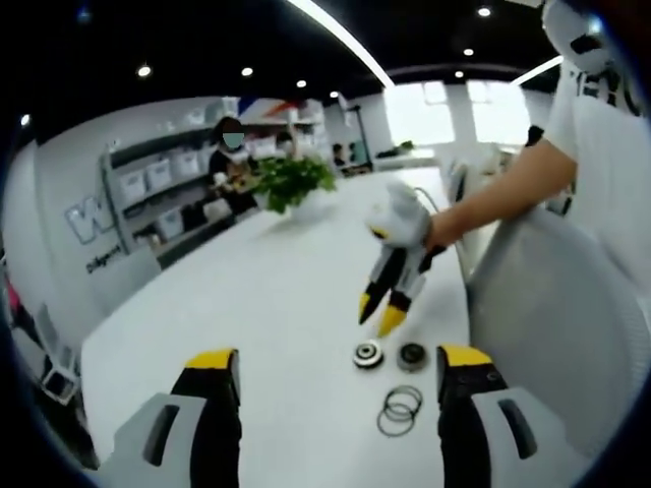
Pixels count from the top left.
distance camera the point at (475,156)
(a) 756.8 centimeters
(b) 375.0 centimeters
b
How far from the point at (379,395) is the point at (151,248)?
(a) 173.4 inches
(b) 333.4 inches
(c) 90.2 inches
c
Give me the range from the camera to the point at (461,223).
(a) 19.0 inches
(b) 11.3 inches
b
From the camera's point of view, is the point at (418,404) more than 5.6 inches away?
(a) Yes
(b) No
a
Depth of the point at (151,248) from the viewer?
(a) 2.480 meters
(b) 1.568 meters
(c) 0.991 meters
b
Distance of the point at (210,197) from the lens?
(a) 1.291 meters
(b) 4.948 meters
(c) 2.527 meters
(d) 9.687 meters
c
